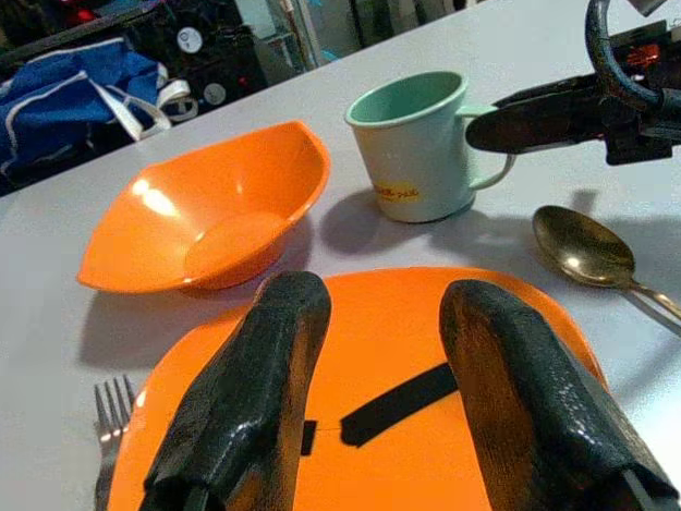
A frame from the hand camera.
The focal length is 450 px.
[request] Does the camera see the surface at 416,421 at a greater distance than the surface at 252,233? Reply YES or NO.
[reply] NO
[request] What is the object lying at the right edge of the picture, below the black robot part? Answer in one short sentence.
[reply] It is a metal spoon.
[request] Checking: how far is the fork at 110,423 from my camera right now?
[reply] I'd say 254 millimeters.
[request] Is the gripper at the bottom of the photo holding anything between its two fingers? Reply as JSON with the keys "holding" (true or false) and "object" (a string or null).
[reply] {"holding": false, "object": null}
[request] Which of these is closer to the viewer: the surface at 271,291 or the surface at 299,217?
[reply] That would be the surface at 271,291.
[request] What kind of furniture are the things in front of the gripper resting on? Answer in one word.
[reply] Table
